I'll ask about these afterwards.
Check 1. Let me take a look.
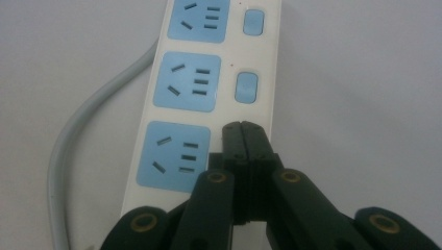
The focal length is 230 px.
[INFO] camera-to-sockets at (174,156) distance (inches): 5
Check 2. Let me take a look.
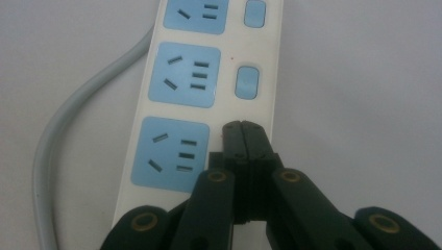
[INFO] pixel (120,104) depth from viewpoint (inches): 6
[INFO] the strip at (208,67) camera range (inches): 5
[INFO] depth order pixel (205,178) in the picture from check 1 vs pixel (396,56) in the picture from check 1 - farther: pixel (396,56) in the picture from check 1
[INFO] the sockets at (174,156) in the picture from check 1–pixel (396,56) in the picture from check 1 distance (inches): 6
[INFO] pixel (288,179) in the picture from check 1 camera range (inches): 3
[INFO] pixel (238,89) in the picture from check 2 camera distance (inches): 5
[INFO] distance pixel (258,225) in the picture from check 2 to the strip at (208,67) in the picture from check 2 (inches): 3
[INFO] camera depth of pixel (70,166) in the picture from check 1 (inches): 6
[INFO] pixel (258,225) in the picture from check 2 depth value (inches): 3
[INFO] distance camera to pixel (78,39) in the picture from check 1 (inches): 7
